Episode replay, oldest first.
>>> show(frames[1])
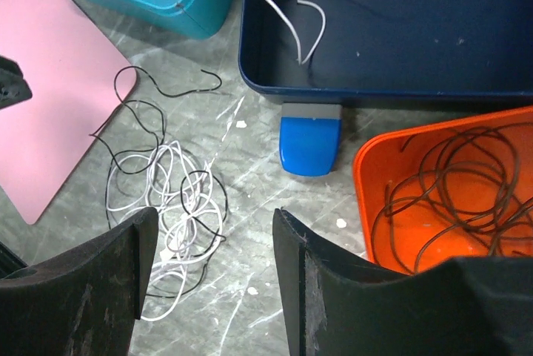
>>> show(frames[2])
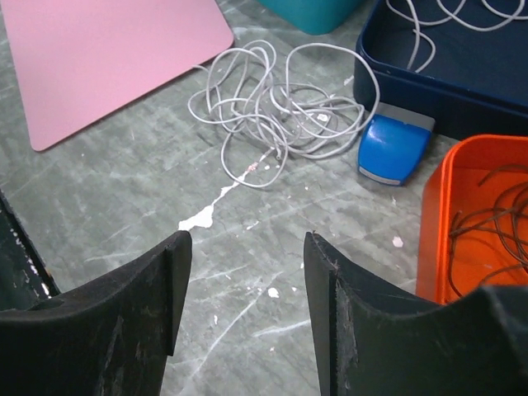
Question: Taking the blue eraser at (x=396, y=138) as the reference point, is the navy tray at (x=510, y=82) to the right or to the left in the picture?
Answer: right

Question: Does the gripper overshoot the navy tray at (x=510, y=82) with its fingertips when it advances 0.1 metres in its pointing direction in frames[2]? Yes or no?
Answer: no

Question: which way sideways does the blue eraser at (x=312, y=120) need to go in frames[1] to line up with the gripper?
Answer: left

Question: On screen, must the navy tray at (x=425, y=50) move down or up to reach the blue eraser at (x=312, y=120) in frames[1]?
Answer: down

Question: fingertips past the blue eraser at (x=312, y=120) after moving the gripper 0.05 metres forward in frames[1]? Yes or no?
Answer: no

